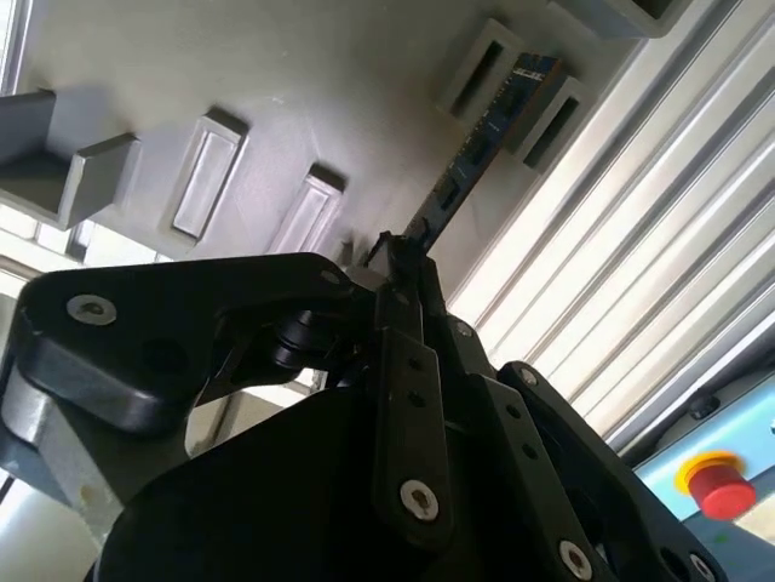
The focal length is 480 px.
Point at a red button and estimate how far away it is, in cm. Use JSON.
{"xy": [719, 490], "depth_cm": 25.0}
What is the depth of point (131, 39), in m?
0.185
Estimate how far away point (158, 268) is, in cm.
8.5
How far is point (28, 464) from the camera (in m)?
0.073
